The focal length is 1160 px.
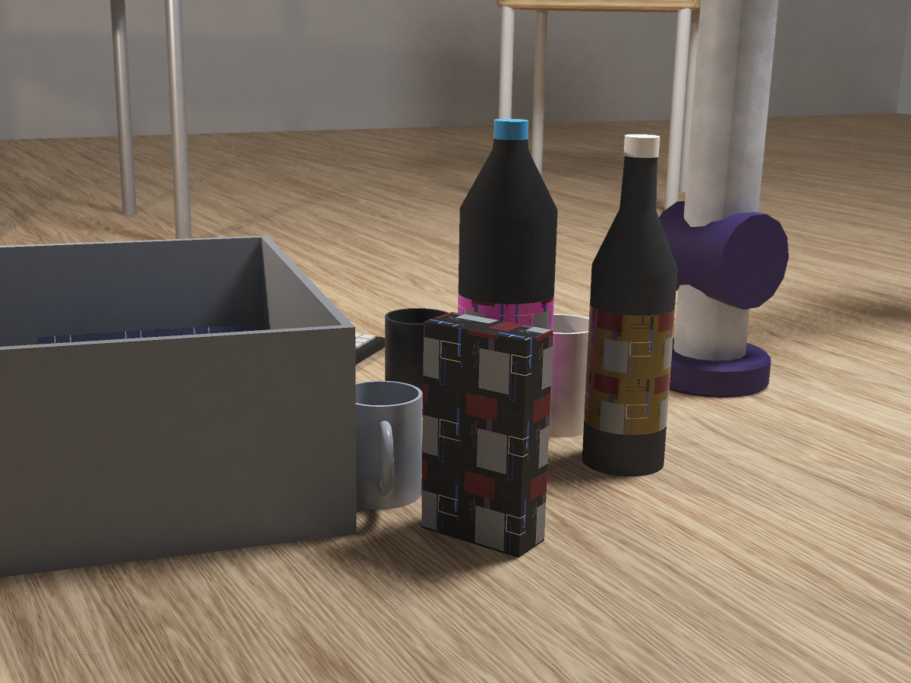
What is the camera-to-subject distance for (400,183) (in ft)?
9.655

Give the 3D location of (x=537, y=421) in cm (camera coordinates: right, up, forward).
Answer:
(6.2, -6.0, 86.9)

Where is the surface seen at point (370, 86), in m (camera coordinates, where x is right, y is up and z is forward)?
(-0.326, 0.972, 4.412)

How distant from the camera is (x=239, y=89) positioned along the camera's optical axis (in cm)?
416.3

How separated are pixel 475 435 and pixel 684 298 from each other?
496 millimetres

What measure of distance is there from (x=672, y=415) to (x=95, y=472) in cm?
61.6

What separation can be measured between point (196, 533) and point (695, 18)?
2.247 m

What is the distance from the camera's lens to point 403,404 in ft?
3.109

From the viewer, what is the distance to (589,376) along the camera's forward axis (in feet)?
3.439

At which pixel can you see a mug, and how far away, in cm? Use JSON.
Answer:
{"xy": [388, 444], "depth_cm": 91.7}

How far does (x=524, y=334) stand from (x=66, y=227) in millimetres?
1616

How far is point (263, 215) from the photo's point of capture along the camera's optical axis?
2420 mm

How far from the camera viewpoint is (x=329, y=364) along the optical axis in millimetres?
872

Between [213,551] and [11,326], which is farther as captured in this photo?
[11,326]

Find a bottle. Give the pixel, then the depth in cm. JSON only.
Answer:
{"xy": [631, 328], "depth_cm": 100.8}

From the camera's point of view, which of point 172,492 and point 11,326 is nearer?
point 172,492

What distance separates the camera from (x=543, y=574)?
0.856 m

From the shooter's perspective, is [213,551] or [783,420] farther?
[783,420]

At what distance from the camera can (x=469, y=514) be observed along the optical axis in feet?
2.948
